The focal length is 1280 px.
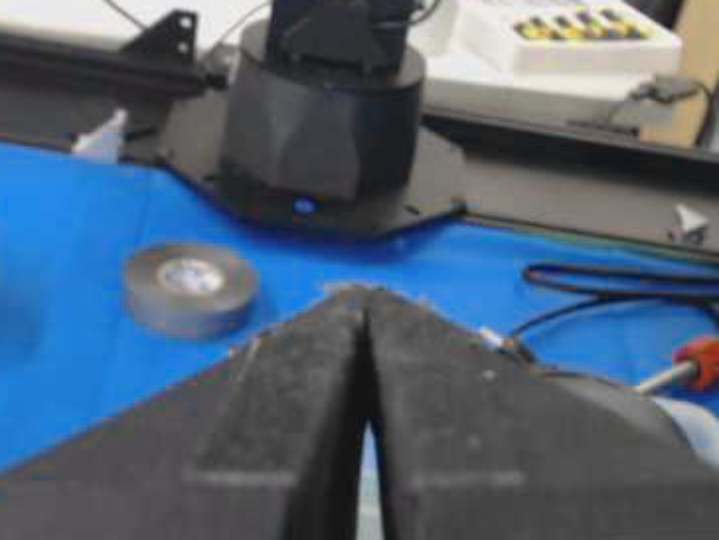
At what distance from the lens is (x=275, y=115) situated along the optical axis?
2.419 feet

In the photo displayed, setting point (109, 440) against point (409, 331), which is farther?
point (409, 331)

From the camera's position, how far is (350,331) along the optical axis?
0.434 ft

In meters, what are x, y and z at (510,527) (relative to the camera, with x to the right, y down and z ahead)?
(0.010, 0.016, 0.082)

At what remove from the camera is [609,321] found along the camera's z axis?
0.708 meters

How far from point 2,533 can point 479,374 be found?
0.047 metres

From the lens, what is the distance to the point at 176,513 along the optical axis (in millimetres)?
84

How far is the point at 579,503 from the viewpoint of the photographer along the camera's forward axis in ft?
0.280

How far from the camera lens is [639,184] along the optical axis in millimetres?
876

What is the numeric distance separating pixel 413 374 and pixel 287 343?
0.016 metres

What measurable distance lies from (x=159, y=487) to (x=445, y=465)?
0.021m

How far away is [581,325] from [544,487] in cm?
62.6

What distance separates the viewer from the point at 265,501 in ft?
0.289

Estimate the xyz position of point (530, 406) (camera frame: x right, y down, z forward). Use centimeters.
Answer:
(1.4, 1.1, 10.5)

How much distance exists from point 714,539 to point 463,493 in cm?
1.7

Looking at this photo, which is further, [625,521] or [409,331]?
[409,331]

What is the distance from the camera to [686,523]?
0.082m

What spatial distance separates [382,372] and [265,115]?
0.629m

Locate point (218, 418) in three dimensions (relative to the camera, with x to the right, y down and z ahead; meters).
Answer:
(-0.011, 0.012, 0.103)

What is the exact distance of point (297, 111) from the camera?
0.729 meters
